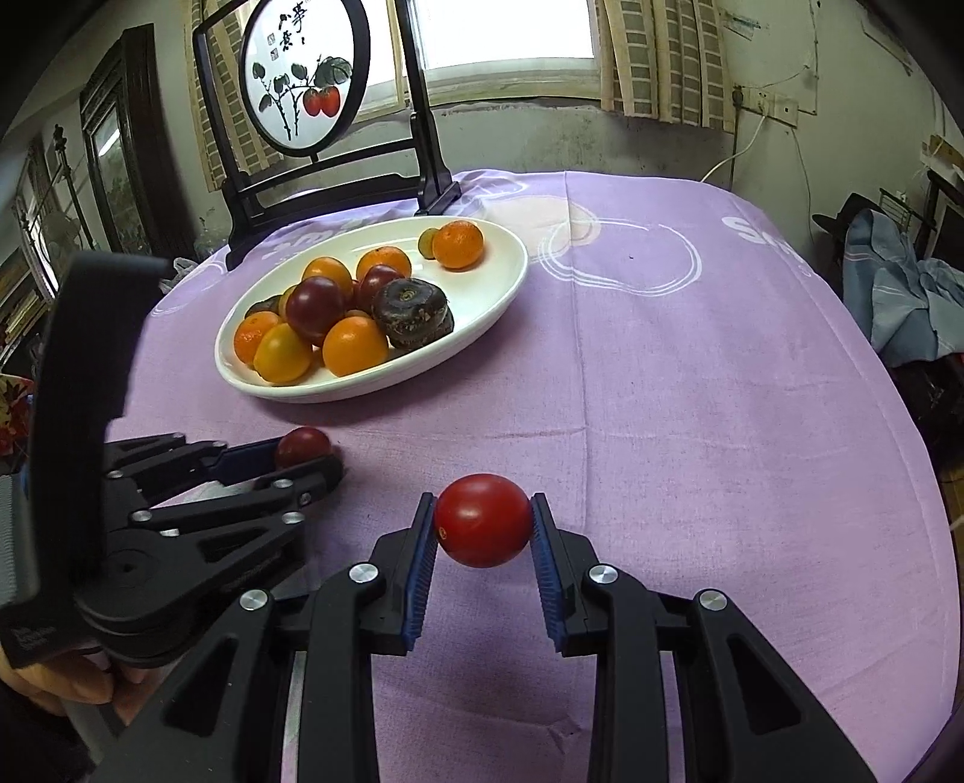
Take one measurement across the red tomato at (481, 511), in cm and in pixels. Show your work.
Physical size ≈ 2.9 cm
Endpoints: (472, 475), (495, 566)
Size in the image = √((495 - 472)² + (566 - 475)²) = 94 px
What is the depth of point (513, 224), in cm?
35.3
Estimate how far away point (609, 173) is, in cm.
85.1
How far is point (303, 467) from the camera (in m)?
0.152
